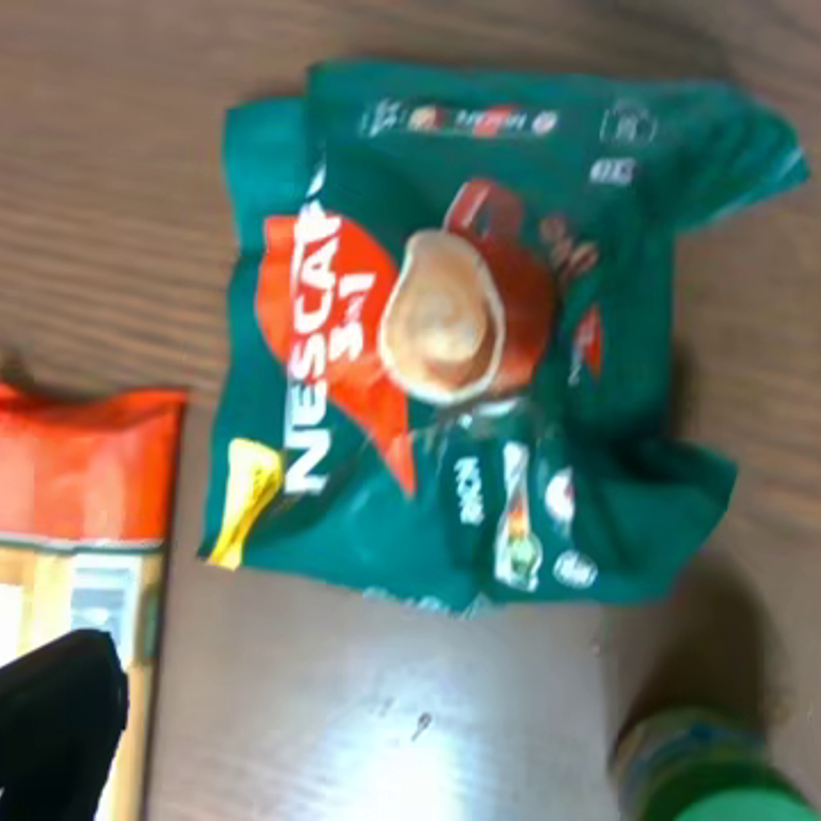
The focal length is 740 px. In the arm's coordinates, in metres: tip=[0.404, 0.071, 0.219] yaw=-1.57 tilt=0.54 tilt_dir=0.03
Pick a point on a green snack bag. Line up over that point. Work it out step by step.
Green snack bag: at (454, 475)
Spot straight below the gripper: (481, 552)
Offset right in the picture: about -0.009 m
Offset up in the picture: about 0.025 m
Picture right, in the arm's axes = (cos(yaw), sin(yaw)) = (cos(-1.57), sin(-1.57)) = (0.001, -1.000)
Picture up, in the arm's axes = (-sin(yaw), cos(yaw)) = (1.000, 0.001)
Move = offset right * picture right + offset up * picture up = -0.009 * (0.001, -1.000) + 0.025 * (1.000, 0.001) = (0.025, 0.009) m
Target = tip + move = (0.404, 0.071) + (0.025, 0.009) = (0.429, 0.080) m
Length of the move = sqrt(0.025^2 + 0.009^2) = 0.027 m
Already lined up (within 0.02 m)? 0.027 >= 0.02, so no
